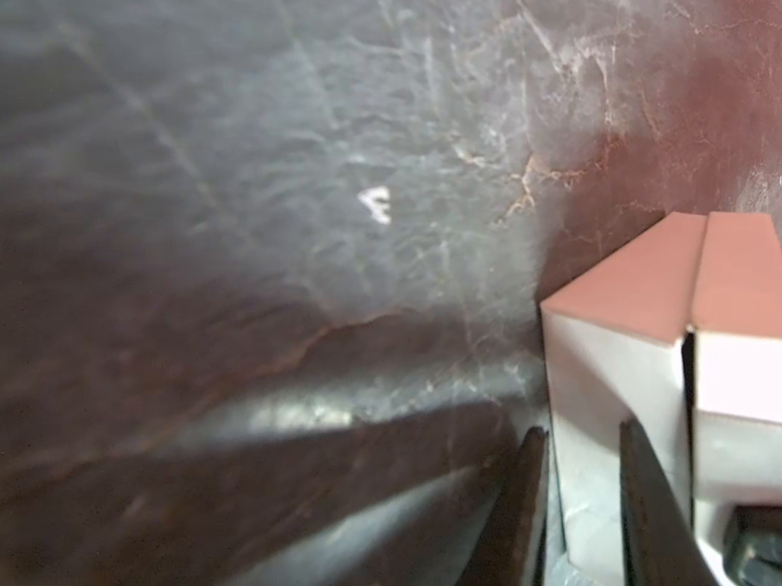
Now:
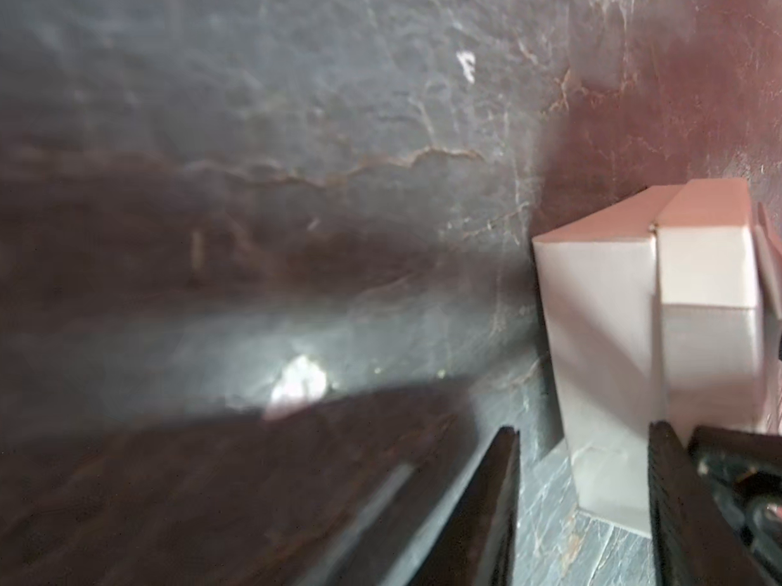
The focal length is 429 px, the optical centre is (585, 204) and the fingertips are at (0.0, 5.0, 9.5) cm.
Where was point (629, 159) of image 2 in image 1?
[620, 231]
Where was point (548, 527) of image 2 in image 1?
out of view
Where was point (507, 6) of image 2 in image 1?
[434, 109]
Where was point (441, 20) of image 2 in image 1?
[329, 160]
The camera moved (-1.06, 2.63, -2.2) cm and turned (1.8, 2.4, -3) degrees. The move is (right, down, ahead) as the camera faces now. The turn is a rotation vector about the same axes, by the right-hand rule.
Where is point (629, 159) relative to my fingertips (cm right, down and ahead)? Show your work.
Same point in image 1: (620, 231)
Lens distortion: small
Without the rotation = (620, 231) rotated by (-1.8, -2.4, 3) degrees = (600, 246)
Shift in y = 246 - 159 = 87 px
Pixels from centre = 246 - 204 = 42 px
Depth = (focal length * move down - pixels from centre * move ahead) / shift = (429 * 2.63 - 42 * (-2.2)) / 87 = (1128.27 - (-92.4)) / 87 = 1220.67 / 87 = 14.0 cm
Right of the camera = (x - centre x) * depth / focal length = (629 - 585) * 14.0 / 429 = 1.4 cm
Down from the camera = (y - centre y) * depth / focal length = (159 - 204) * 14.0 / 429 = -1.5 cm
Offset = (right, down, depth) - fingertips = (1.4, -1.5, 14.0) - (0.0, 5.0, 9.5) = (1.4, -6.5, 4.5) cm
Between the fingers? no
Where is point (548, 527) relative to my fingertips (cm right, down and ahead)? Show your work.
Same point in image 1: out of view, so can't triangulate
Depth: about 12.8 cm
Right of the camera: about -1.1 cm
Down from the camera: about 9.1 cm
Offset = (right, down, depth) - fingertips = (-1.1, 9.1, 12.8) - (0.0, 5.0, 9.5) = (-1.1, 4.1, 3.3) cm
Between the fingers? no
